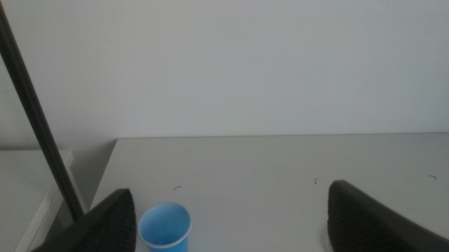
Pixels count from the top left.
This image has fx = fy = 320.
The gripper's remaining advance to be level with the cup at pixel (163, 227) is 11.0 in.
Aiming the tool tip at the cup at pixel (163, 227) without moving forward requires 3.7 in to the left and 9.4 in down.
